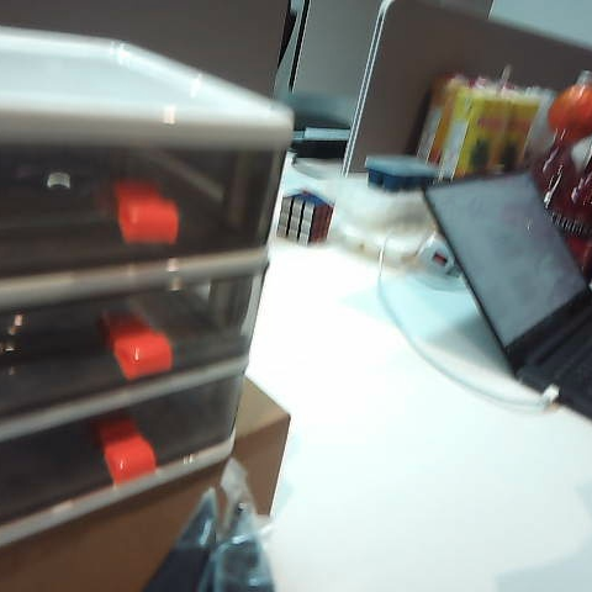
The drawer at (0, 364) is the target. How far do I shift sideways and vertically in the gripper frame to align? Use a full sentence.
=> Move the gripper 85 mm to the left and 32 mm down.
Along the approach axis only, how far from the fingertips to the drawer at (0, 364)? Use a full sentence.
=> Only counting the approach direction, the drawer at (0, 364) is forward of the fingertip plane by 89 mm.
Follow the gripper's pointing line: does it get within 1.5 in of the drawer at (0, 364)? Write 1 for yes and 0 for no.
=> 0
